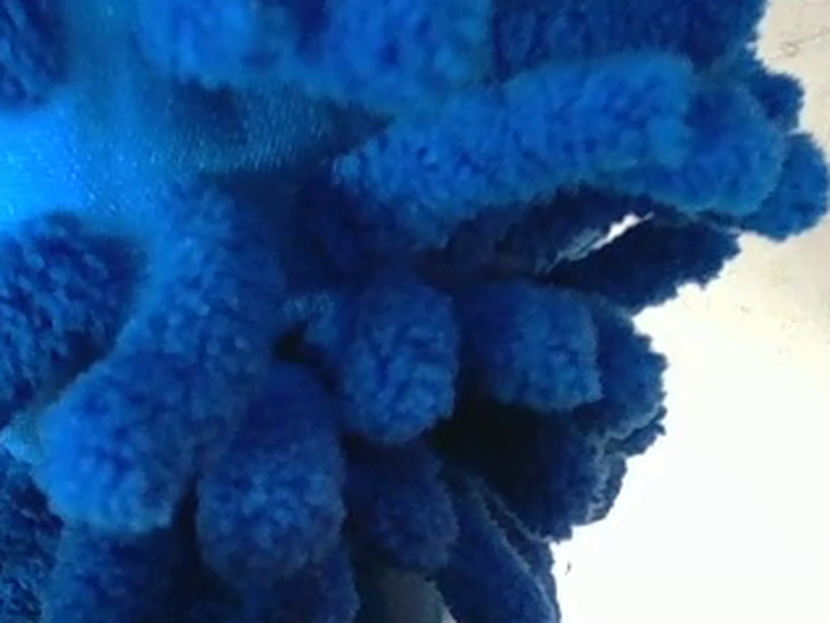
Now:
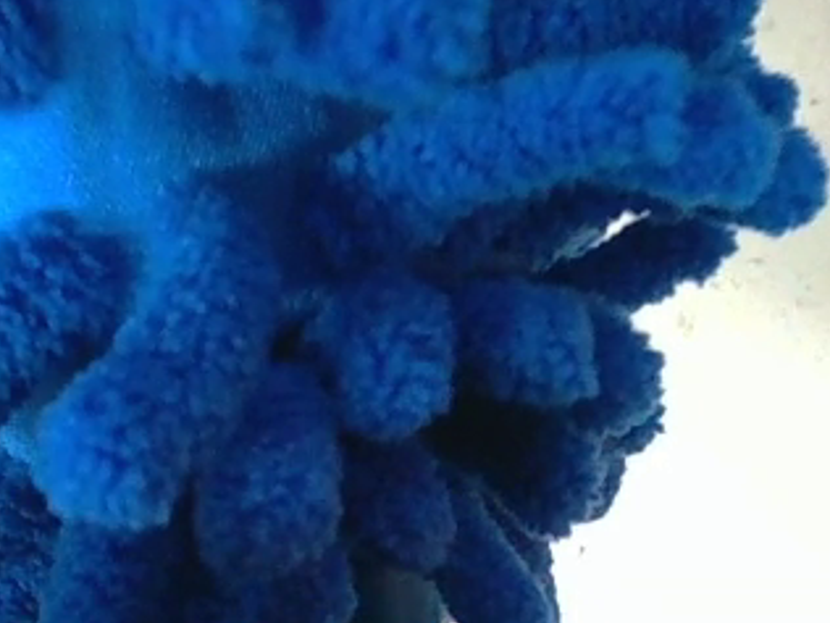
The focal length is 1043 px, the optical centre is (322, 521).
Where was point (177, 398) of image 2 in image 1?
moved
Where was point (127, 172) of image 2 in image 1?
moved
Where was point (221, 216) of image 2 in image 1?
moved
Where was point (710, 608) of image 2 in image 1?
out of view
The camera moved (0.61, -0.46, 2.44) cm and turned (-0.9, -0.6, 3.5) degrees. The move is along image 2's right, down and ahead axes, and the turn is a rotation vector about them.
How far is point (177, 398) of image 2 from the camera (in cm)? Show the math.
Match in image 1: it moved, so can't triangulate
Depth by eye ~ 6.4 cm
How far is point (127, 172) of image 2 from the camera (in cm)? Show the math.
Match in image 1: it moved, so can't triangulate
Depth by eye ~ 7.0 cm
